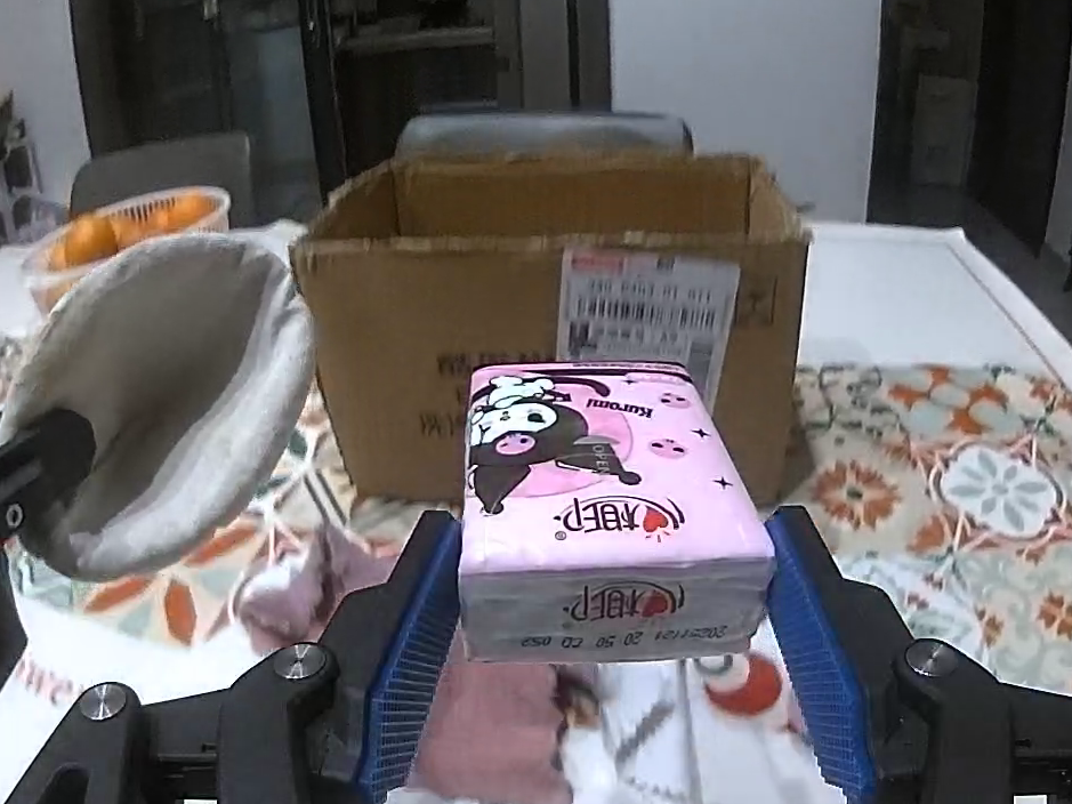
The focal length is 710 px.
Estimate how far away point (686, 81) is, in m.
1.436
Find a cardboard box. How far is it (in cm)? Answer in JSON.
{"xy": [432, 265], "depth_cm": 29.1}
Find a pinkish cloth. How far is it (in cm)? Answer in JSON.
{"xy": [489, 749], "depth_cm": 22.5}
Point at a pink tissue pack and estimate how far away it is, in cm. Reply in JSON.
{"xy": [610, 522], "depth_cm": 11.0}
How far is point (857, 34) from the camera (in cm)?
134.1
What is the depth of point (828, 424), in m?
0.420
